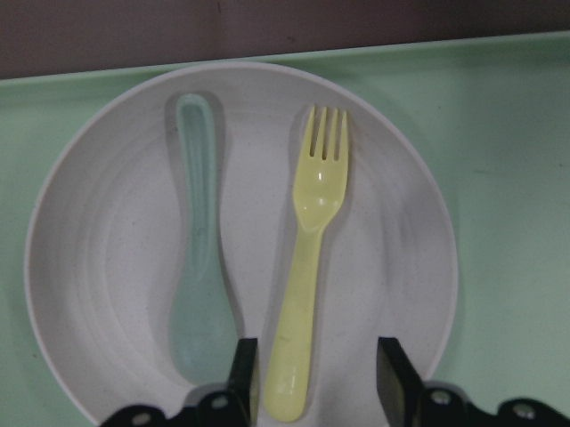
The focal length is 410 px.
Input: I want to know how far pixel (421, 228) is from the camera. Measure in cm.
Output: I'd say 20 cm.
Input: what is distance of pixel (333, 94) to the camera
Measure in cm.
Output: Maybe 19 cm.
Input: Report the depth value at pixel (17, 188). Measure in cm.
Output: Roughly 21 cm.
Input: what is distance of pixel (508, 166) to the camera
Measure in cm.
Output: It's about 21 cm away.
